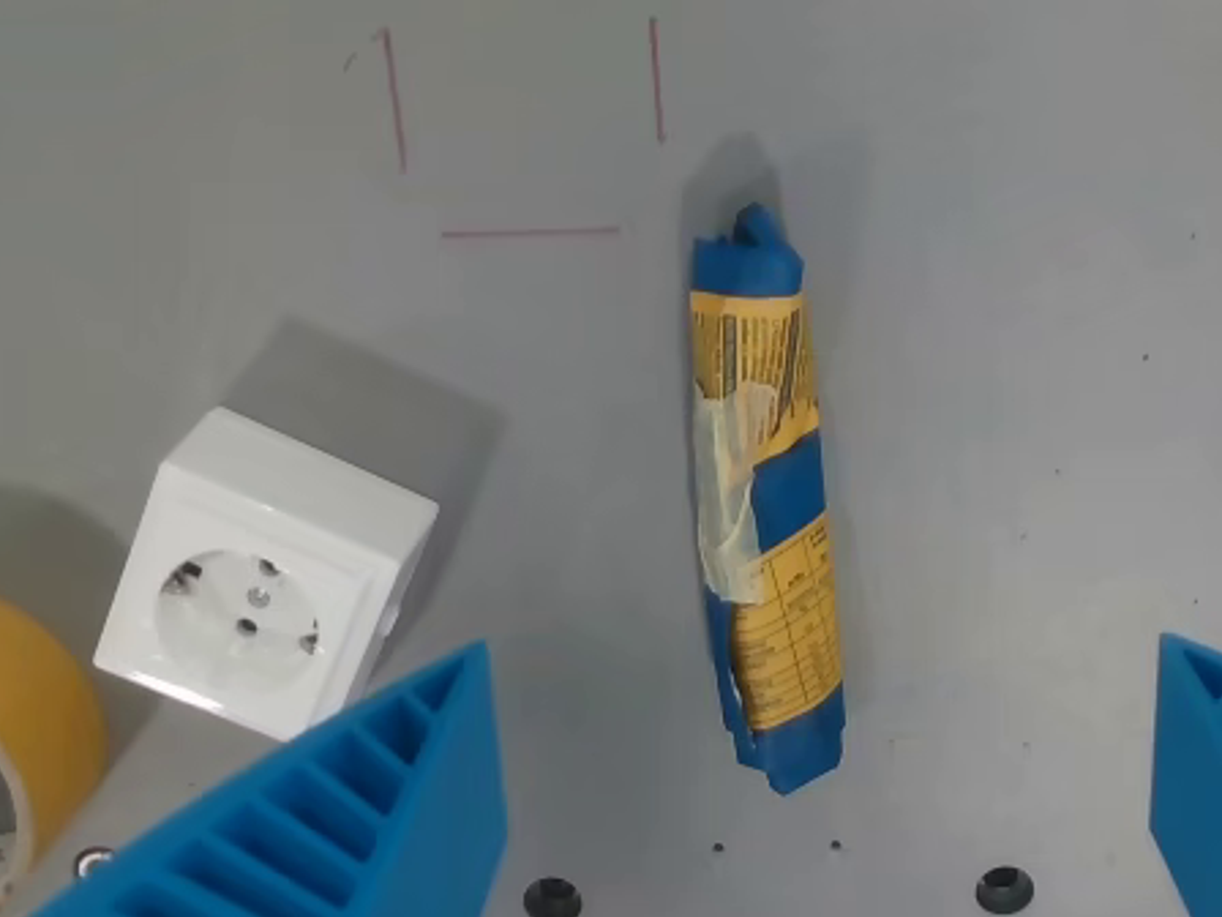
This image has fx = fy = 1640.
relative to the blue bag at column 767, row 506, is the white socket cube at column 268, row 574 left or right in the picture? left
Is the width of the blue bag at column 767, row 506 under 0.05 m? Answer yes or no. yes
